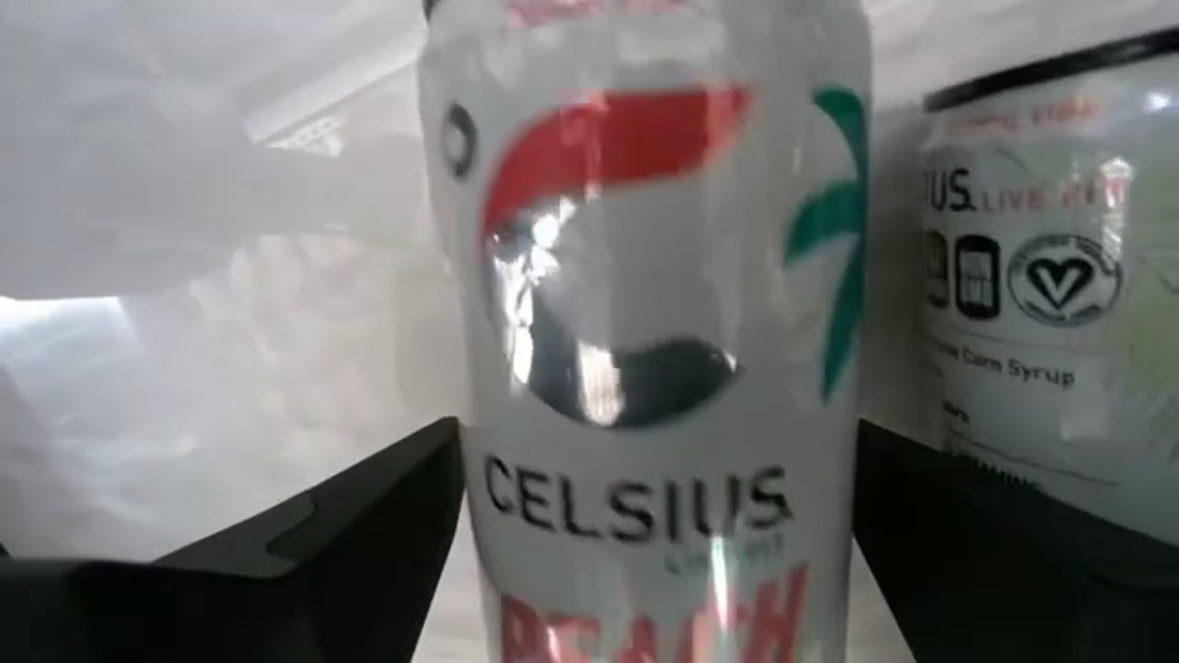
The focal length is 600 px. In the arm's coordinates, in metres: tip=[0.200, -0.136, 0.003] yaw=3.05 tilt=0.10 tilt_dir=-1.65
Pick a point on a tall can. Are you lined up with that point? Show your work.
Tall can: pixel (645, 126)
Going straight down, the gripper lands at: (650, 441)
Error right in the image ~ -0.005 m
Error up in the image ~ 0.051 m
Image right, in the arm's axes = (cos(yaw), sin(yaw)) = (cos(3.05), sin(3.05)) = (-0.996, 0.091)
Image up, in the arm's axes = (-sin(yaw), cos(yaw)) = (-0.091, -0.996)
Move = error right * image right + error up * image up = -0.005 * (-0.996, 0.091) + 0.051 * (-0.091, -0.996) = (0.000, -0.051) m
New position = tip + move = (0.200, -0.136) + (0.000, -0.051) = (0.200, -0.187) m
Length of the move = sqrt(0.000**2 + (-0.051)**2) = 0.051 m
Lined up (within 0.02 m)? 0.051 >= 0.02, so no
